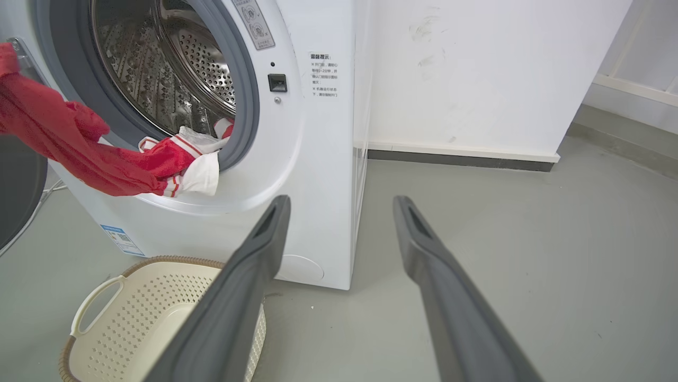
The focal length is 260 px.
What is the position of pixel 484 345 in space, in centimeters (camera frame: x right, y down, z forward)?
(3.3, 3.5, 5.7)

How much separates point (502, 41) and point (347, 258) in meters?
0.753

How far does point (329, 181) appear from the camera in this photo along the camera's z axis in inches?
15.46

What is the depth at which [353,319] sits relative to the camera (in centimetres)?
56.9

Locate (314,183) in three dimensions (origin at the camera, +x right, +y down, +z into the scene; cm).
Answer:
(-3.4, -0.6, 40.0)

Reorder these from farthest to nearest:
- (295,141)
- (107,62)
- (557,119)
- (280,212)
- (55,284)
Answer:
(557,119), (55,284), (107,62), (295,141), (280,212)

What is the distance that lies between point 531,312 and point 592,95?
1.193 meters

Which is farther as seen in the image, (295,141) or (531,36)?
(531,36)

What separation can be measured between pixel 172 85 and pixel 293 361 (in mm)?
756

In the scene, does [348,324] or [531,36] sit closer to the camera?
[348,324]

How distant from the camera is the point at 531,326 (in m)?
0.543

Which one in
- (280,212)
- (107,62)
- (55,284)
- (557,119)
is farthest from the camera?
(557,119)

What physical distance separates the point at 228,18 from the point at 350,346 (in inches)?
23.16

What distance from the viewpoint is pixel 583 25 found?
2.197ft

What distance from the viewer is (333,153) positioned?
0.360m

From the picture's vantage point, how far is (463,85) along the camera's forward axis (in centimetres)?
82.4

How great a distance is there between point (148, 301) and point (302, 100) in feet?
1.797

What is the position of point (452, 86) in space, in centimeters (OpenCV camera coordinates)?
(37.3, -32.4, 83.2)

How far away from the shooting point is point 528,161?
36.90 inches

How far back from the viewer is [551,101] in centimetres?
80.4

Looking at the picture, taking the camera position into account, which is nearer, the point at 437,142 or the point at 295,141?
the point at 295,141

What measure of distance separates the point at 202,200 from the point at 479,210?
0.779 meters

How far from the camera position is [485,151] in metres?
0.938
